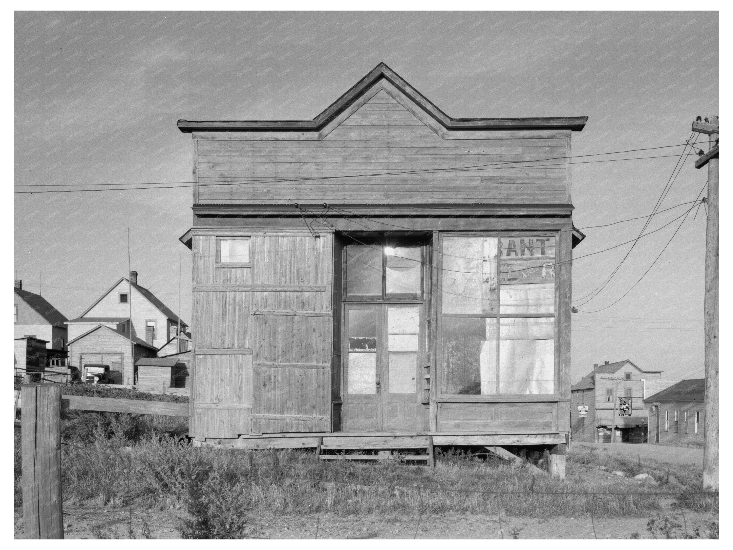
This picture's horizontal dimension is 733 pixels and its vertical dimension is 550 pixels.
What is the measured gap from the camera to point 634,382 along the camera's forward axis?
78.0 metres

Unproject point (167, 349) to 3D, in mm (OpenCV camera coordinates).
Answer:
(-15746, 5928, 58938)

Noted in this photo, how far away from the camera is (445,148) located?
16.6 m

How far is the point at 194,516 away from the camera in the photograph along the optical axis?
914 centimetres

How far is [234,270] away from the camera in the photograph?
646 inches

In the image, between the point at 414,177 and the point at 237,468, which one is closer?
the point at 237,468

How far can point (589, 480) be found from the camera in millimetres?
16250

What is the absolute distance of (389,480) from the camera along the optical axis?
13.6 m

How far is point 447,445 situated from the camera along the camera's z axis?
1609cm

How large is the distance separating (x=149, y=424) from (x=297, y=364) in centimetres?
535

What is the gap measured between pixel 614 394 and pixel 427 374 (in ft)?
214

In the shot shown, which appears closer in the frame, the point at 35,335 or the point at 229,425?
the point at 229,425

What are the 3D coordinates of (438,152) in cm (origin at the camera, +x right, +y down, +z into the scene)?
(161, -275, 1661)

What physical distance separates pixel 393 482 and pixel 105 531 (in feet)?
17.1

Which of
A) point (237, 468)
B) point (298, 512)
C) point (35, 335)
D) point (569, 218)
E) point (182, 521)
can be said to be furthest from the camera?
point (35, 335)

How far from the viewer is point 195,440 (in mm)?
16188

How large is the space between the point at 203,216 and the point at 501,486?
8.52 meters

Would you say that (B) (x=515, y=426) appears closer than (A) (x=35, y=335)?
Yes

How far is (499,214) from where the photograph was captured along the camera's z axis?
16312 mm

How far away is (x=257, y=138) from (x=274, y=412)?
240 inches

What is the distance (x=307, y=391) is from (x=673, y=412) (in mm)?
51239

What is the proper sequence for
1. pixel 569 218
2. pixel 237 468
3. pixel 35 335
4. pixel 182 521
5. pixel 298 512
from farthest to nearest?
pixel 35 335, pixel 569 218, pixel 237 468, pixel 298 512, pixel 182 521

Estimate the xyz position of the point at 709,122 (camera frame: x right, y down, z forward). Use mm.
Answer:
(6794, -3021, 14734)
